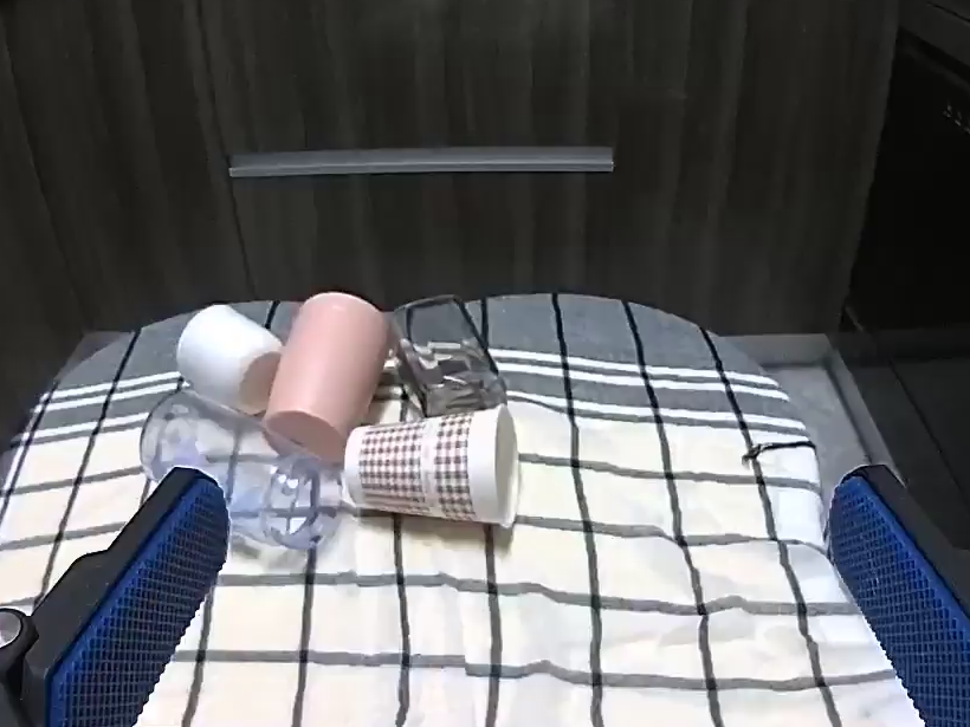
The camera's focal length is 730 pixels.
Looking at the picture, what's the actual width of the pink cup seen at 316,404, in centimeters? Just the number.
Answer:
6.8
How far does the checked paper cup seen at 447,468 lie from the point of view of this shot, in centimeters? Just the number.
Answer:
39.2
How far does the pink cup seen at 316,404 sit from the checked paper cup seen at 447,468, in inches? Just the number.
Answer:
4.0
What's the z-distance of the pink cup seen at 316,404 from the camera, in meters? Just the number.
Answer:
0.437
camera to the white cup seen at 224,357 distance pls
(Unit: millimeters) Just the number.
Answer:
475
